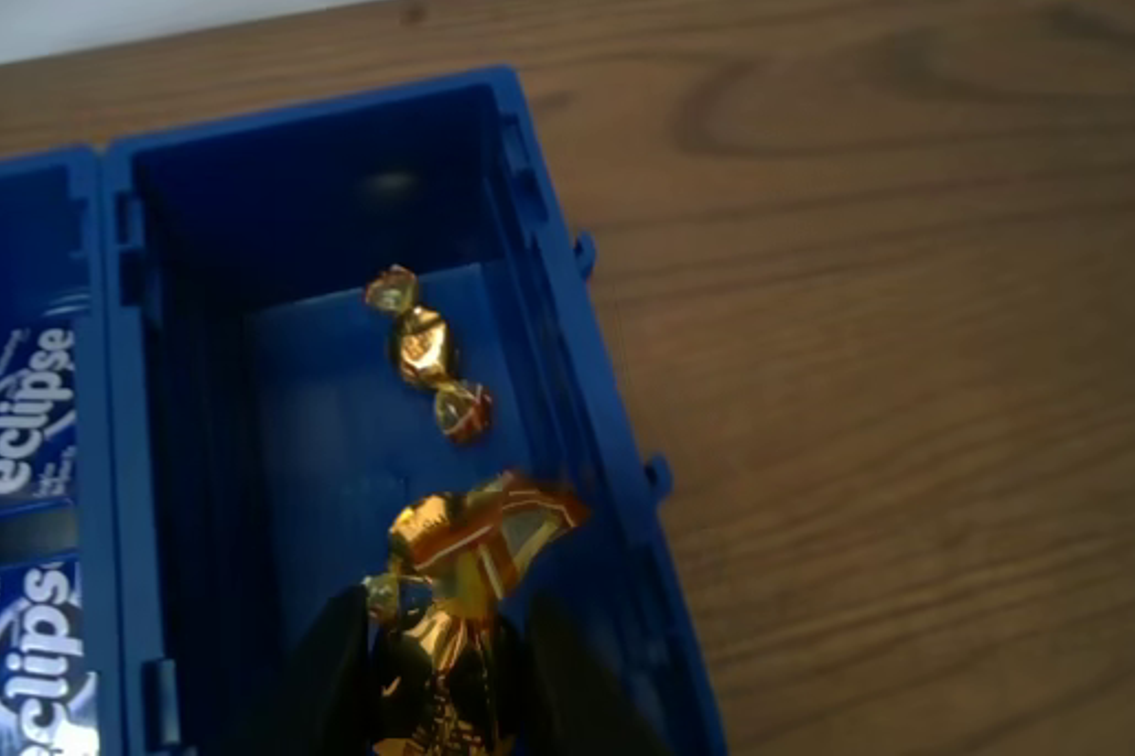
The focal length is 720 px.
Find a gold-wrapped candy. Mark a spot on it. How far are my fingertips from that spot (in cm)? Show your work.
Where the fingertips would meet: at (465, 588), depth: about 9.9 cm
Gold-wrapped candy: at (419, 338), depth: about 22.4 cm
Ahead = object depth - fingertip depth = 22.4 - 9.9 = 12.5 cm
Right of the fingertips: about -1.4 cm
Down from the fingertips: about -3.9 cm
Total distance = sqrt(ahead^2 + right^2 + down^2) = sqrt(12.5^2 + (-1.4)^2 + (-3.9)^2) = 13.2 cm
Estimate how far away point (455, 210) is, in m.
0.216
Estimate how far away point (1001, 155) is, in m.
0.268
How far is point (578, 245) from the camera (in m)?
0.160
